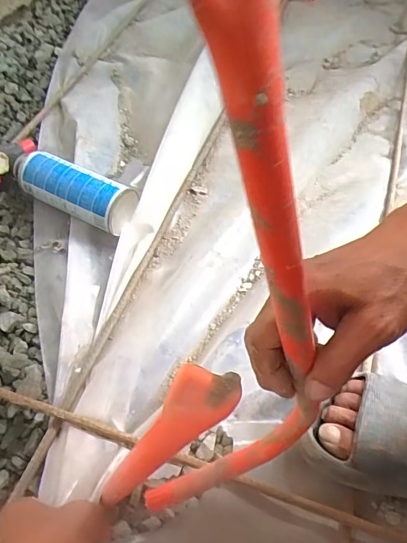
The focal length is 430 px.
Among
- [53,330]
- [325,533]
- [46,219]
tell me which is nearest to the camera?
[325,533]

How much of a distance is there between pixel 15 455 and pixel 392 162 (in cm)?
70.7

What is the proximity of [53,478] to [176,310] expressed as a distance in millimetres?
227

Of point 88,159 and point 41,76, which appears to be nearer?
point 88,159

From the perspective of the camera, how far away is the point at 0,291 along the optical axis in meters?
0.56

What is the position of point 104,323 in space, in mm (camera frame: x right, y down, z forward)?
(-122, 65, 536)

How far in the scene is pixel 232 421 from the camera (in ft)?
1.56

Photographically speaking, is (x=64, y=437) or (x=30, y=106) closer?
(x=64, y=437)

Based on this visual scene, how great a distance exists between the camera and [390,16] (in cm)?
106.8

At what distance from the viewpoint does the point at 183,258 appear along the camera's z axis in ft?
1.92

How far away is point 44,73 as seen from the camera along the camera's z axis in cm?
81.6

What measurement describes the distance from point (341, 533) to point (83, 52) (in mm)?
880

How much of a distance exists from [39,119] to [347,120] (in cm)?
55.6

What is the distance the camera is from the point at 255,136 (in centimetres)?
15.0

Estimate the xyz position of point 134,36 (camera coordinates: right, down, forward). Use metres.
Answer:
(-0.148, -0.501, 0.922)

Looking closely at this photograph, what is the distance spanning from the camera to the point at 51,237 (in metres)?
0.60

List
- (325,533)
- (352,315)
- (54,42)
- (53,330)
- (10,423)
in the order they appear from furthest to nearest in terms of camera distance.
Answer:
(54,42)
(53,330)
(10,423)
(325,533)
(352,315)

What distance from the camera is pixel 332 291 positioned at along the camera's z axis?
0.27 meters

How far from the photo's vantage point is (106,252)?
594 mm

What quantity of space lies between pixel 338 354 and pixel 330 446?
21.3 cm

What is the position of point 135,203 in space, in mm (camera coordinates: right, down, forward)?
(-93, -94, 598)

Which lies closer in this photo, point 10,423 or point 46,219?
point 10,423

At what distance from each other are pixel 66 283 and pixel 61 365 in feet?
0.36
